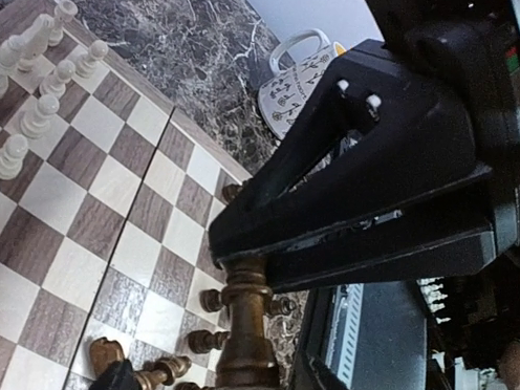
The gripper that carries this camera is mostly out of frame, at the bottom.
| approach-axis distance from fingertips to the mug (millimeters) | 351 |
| the chessboard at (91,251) left-right offset from the fingertips (millimeters; use signs: + is right) | -65 |
| the mug side relative to gripper (left/right) | right |
| Image vertical correction to aim the jaws at the mug | up |
| the chessboard distance from viewpoint (millimeters) | 184 |
